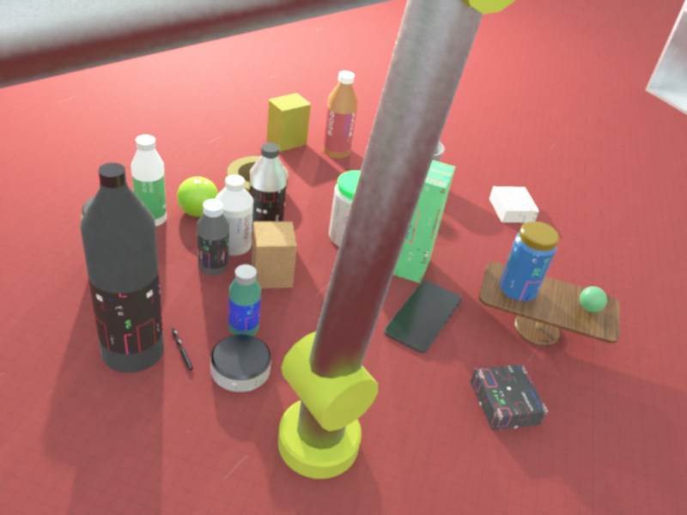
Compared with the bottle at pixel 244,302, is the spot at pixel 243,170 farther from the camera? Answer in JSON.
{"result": true}

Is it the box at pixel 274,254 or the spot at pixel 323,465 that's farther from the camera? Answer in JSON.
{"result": "box at pixel 274,254"}

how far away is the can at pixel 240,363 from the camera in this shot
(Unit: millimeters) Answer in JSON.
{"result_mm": 931}

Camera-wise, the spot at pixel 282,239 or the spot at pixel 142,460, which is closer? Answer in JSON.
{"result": "spot at pixel 142,460"}

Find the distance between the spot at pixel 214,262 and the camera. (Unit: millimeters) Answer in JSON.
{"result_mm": 1092}

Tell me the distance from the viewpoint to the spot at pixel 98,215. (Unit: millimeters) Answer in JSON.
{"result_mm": 783}

